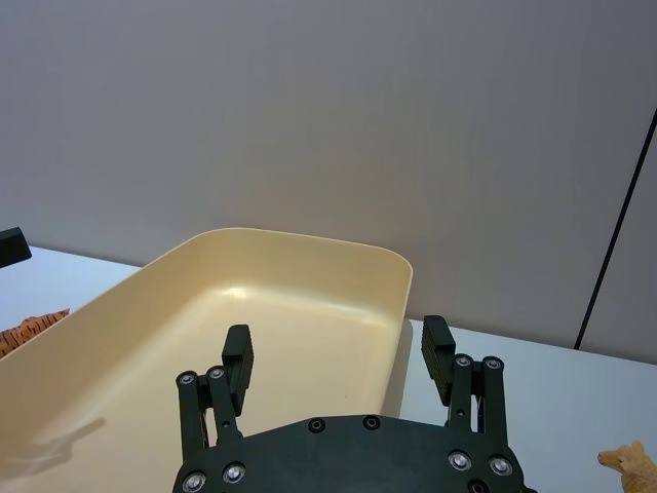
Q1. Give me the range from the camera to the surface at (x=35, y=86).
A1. 47.4 centimeters

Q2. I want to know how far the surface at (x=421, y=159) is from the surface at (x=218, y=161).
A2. 22.1 centimeters

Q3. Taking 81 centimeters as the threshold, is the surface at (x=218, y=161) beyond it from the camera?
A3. no

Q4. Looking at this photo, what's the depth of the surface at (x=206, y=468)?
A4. 10.6 centimeters

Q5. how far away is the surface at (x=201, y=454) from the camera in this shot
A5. 11.0 centimeters

